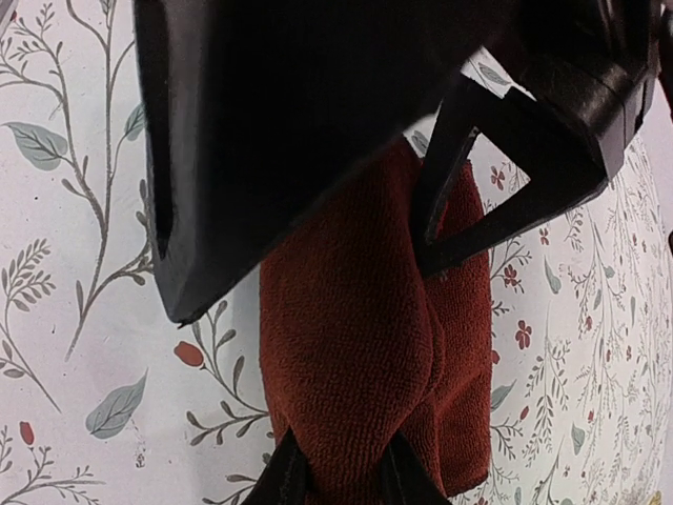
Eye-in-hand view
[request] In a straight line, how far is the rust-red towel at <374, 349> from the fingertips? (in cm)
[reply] 3.3 cm
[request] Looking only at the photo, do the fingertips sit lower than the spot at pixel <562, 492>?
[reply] no
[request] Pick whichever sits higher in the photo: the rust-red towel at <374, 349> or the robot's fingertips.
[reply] the rust-red towel at <374, 349>
